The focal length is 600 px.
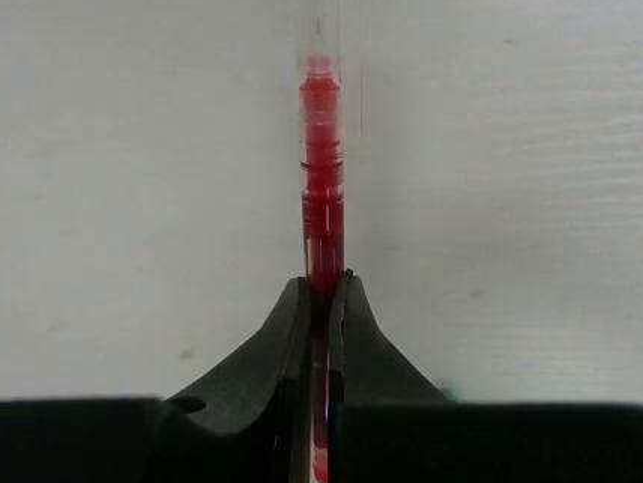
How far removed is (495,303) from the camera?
21.9cm

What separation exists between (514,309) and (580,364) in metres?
0.031

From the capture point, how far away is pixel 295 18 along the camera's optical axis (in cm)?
21.4

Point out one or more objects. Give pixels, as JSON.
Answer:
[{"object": "red pen", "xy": [323, 172]}]

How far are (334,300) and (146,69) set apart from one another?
6.18 inches

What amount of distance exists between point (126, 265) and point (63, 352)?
60mm

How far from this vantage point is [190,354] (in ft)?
0.870

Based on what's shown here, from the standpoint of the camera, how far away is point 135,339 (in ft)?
0.893

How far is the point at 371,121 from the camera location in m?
0.215

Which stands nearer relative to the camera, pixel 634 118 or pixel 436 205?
pixel 634 118

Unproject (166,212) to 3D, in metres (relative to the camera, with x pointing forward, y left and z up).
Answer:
(0.251, 0.065, 0.012)

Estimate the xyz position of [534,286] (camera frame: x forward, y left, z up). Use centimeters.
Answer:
(21.3, -7.7, -1.6)

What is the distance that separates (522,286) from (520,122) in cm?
5.9

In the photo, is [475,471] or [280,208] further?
[280,208]

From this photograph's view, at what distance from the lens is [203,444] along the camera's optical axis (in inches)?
1.67

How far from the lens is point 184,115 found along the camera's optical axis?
23.7 cm

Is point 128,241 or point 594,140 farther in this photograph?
point 128,241

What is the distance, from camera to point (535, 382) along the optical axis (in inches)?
8.72
